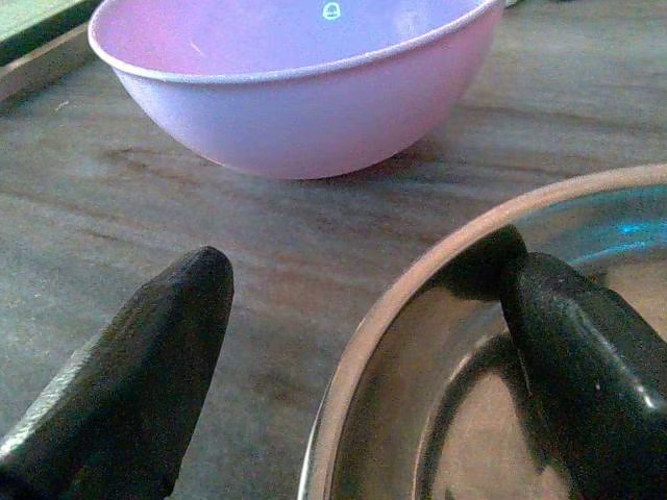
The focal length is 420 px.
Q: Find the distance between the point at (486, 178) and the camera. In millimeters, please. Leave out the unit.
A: 141
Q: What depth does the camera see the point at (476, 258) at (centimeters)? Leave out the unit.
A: 9.6
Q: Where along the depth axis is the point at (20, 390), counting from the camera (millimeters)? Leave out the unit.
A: 114
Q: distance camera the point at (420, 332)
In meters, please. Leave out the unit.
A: 0.095
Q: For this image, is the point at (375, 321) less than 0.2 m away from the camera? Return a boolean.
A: True
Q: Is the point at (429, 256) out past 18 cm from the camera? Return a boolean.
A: False
